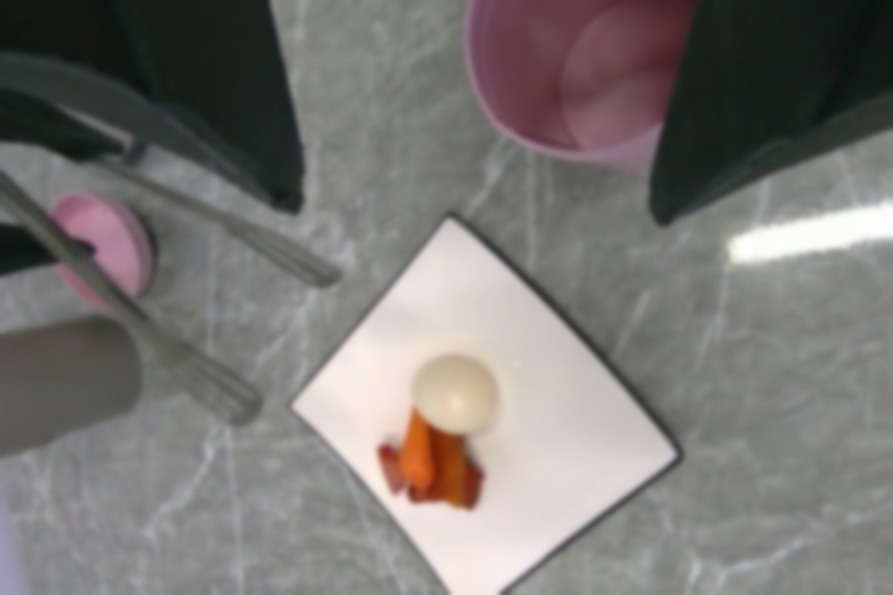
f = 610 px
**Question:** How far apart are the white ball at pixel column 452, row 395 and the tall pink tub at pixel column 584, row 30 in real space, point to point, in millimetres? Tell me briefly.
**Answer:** Roughly 247 millimeters.

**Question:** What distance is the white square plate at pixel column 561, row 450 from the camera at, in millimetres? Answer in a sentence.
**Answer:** Its depth is about 408 millimeters.

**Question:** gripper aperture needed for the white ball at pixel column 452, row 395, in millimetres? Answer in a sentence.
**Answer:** I'd put it at 60 millimeters.

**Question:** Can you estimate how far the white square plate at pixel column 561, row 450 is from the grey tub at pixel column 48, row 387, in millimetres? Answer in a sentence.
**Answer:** That's roughly 437 millimeters.

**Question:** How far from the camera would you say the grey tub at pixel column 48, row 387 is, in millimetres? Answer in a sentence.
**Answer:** The depth is 519 millimeters.

